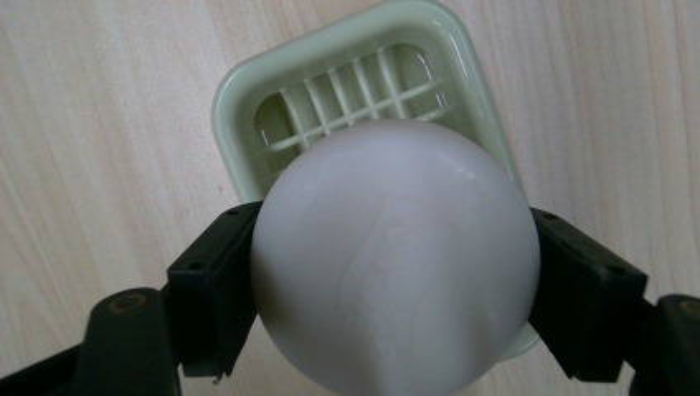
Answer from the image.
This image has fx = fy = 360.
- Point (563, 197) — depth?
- 14.5 cm.
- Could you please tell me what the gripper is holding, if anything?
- The gripper is holding a smooth, round, greyish-white object between its black fingers.
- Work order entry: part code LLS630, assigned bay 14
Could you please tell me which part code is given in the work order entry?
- The part code given is LLS630.
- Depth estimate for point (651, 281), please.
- 14.8 cm.
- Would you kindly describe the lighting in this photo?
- The lighting is fairly dim and soft, with the lower part of the view in shade.
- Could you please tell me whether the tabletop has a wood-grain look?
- Yes, it does.
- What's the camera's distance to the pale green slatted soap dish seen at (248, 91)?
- 11.2 cm.
